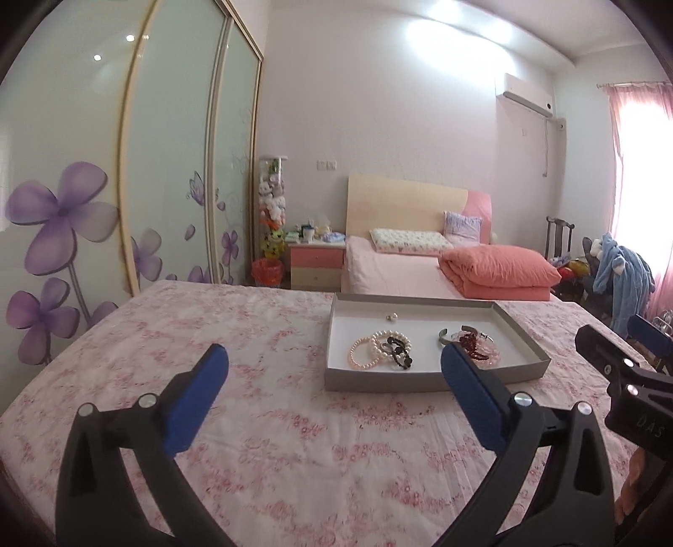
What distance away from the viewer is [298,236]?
221.4cm

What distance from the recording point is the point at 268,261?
217.5 centimetres

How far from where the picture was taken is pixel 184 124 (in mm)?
1016

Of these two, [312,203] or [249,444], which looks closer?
[249,444]

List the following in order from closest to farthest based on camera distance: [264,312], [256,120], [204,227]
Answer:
[264,312] → [204,227] → [256,120]

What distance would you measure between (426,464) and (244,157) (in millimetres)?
2280

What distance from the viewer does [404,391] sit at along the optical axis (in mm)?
275

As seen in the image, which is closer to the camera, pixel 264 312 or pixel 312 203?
pixel 264 312

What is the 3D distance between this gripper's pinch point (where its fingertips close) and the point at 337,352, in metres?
0.231

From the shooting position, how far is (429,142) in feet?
7.005

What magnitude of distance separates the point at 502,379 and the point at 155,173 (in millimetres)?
1335

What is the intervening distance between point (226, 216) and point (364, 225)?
120.8 cm

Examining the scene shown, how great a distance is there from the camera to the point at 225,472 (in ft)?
0.529

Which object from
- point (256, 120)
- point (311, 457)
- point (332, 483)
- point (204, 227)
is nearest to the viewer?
point (332, 483)

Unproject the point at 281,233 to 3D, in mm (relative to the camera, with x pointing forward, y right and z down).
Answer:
(2205, -471, -355)

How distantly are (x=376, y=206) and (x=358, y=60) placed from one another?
59.67 inches

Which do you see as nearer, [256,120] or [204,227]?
[204,227]

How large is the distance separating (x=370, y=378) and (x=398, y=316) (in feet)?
0.664

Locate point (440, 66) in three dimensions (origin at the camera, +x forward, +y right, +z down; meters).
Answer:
(1.837, 1.071, -2.131)

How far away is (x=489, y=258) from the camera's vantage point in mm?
1255

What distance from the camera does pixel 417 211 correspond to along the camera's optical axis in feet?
7.471

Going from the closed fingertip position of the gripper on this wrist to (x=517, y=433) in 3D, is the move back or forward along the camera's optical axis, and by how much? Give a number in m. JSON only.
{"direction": "back", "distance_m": 0.083}

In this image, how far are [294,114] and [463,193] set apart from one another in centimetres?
178.1

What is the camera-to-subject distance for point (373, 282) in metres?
1.428

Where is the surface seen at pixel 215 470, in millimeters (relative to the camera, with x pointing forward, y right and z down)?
(160, -106, 173)

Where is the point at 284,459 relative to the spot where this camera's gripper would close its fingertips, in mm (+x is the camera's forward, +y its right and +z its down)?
(56, -46, 133)

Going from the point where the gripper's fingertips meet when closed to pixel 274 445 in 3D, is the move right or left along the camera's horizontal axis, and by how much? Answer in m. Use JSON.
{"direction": "left", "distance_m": 0.058}
